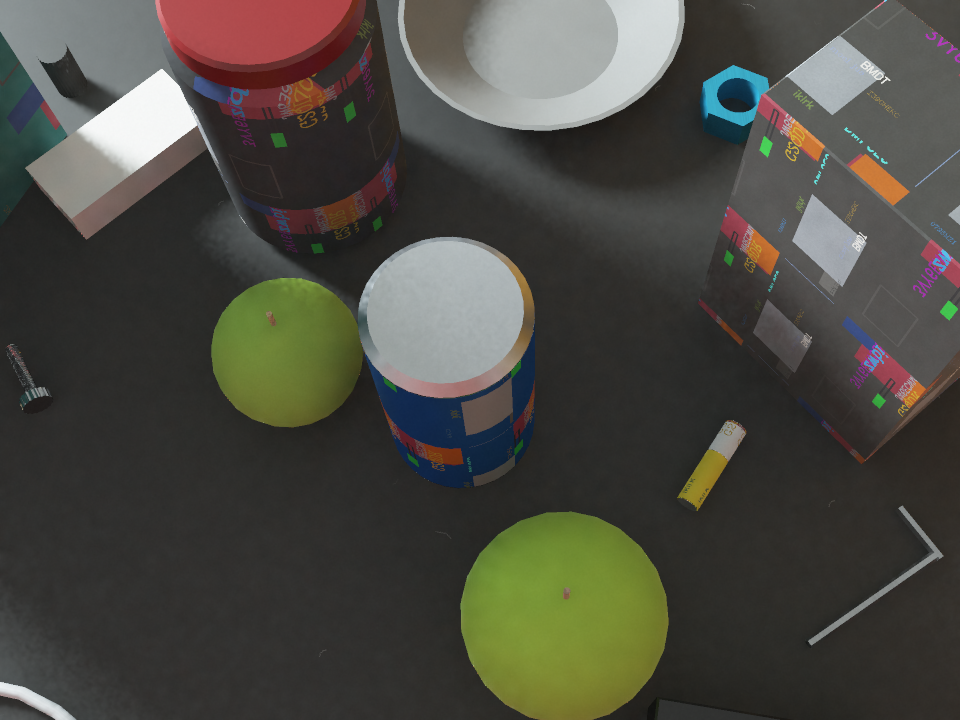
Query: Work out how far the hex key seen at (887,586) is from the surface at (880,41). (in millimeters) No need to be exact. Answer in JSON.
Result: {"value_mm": 230}
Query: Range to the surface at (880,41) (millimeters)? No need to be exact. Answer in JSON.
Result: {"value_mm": 409}
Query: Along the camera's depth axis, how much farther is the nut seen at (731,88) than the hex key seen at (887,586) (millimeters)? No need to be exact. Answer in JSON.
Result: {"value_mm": 97}
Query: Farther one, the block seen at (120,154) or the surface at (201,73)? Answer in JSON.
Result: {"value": "block seen at (120,154)"}
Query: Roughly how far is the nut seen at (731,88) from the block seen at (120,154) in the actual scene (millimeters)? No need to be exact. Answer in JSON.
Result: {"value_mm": 311}
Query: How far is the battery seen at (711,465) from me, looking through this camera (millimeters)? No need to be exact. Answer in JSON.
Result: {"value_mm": 516}
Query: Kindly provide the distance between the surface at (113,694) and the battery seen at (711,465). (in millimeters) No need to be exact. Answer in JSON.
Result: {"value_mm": 278}
